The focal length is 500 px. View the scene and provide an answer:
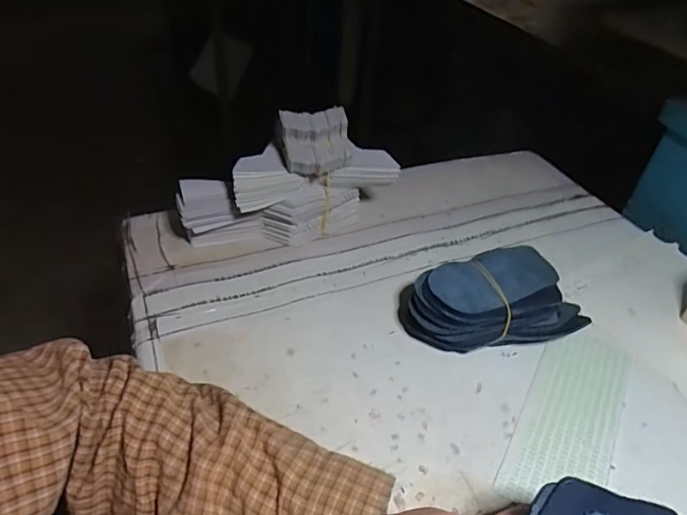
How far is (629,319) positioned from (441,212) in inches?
9.62

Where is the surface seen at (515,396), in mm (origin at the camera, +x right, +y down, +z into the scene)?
(150, 121, 433)

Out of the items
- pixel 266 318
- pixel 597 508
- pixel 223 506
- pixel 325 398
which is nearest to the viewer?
pixel 597 508

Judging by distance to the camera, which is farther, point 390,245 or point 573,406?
point 390,245

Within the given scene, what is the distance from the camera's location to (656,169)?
0.66 meters

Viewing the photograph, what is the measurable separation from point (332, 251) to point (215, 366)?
0.20m

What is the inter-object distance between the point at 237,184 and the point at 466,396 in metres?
0.29

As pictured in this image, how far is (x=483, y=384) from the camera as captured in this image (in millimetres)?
441

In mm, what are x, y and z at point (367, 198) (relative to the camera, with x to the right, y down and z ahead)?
(32, -77, 652)

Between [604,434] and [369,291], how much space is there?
24.5cm

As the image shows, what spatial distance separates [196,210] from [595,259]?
460 millimetres

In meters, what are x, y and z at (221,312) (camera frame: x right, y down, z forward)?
(-0.119, 0.053, 0.484)

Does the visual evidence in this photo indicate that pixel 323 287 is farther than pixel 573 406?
Yes

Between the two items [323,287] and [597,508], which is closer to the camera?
[597,508]

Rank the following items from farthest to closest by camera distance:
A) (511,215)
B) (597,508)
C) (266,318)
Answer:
(511,215) > (266,318) > (597,508)

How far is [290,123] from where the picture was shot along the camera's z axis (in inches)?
19.23

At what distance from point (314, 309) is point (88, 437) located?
231mm

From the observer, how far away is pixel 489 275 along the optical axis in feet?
1.56

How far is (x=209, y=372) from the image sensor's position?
1.414 feet

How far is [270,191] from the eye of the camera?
51.5cm

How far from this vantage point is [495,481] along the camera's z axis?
0.37 meters

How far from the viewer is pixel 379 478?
1.032ft

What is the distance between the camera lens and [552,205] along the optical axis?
0.67m
